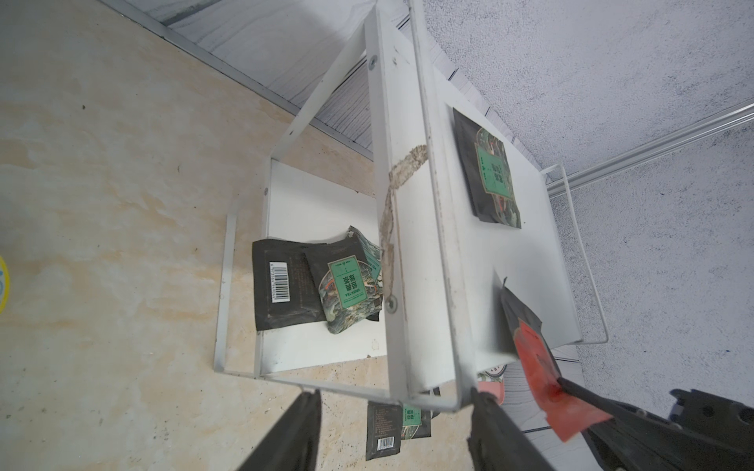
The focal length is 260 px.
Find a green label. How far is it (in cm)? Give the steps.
Pixel: (344, 269)
Edge pixels: (342, 259), (356, 303)
Span in the image = √((356 - 342)² + (303 - 259)²) = 46 px
Actual span ≈ 4.8 cm
Depth = focal length × actual span / span in the image = 260 × 4.8 / 46 = 27.1 cm
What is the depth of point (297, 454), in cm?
7.9
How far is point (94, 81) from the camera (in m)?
0.32
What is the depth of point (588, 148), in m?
0.67
